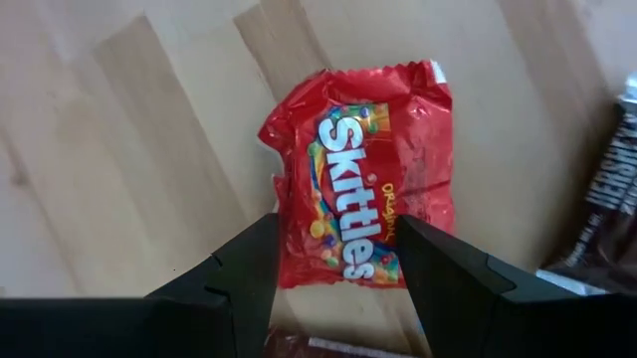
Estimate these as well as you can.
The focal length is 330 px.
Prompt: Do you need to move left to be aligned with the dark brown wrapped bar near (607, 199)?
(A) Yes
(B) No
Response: B

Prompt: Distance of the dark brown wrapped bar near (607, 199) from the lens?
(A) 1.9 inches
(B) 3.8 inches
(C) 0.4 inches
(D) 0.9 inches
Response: B

